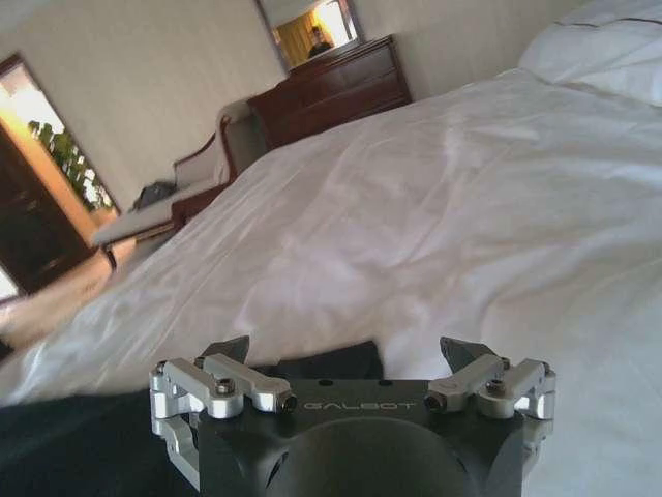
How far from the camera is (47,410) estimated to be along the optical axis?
1.363 feet

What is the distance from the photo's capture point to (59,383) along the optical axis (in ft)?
1.741

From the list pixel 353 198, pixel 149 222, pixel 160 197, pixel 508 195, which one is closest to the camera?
pixel 508 195

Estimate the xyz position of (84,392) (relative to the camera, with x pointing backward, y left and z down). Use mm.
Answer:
(-455, 274, 159)

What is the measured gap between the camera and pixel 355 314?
1.425 feet

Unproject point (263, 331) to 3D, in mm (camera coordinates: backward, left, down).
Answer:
(-471, 73, 92)

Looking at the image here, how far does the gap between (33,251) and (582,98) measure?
5091 mm

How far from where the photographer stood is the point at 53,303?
358.9 cm

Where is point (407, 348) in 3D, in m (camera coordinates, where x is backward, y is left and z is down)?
(-0.350, -0.070, 0.083)

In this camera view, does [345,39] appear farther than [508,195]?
Yes

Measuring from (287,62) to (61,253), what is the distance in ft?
10.904

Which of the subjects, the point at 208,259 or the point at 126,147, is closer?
the point at 208,259

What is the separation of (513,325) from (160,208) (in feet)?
12.071

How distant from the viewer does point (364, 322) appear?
0.413 metres

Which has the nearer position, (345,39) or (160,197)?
(345,39)

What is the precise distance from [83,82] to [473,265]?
4.493 metres

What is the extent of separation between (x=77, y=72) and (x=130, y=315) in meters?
4.136

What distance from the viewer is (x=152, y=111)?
149.49 inches

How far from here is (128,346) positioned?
0.557 metres

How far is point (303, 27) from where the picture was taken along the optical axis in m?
3.171

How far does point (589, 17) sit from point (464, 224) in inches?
35.90

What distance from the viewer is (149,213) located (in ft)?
11.775

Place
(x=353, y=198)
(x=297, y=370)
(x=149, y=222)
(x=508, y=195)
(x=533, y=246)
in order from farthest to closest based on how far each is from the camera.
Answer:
1. (x=149, y=222)
2. (x=353, y=198)
3. (x=508, y=195)
4. (x=533, y=246)
5. (x=297, y=370)
